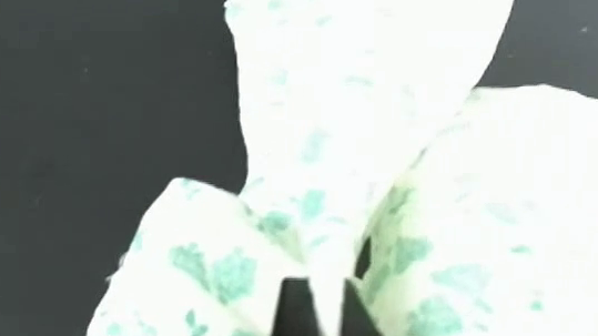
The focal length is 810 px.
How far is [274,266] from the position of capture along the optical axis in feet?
0.556

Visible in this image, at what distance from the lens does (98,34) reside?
0.421 metres

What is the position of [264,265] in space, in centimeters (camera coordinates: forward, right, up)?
(16.9, -0.7, -2.0)

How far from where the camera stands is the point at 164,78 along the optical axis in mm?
427

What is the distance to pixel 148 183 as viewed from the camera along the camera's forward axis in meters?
0.442

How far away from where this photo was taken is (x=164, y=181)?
1.449 ft

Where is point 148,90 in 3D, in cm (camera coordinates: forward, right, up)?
(42.8, -8.0, 4.1)

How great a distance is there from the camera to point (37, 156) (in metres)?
0.439

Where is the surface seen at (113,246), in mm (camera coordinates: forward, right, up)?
(452, -105, -44)

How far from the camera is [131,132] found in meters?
0.435

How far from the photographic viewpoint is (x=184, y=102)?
1.411 ft

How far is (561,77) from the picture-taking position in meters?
0.424
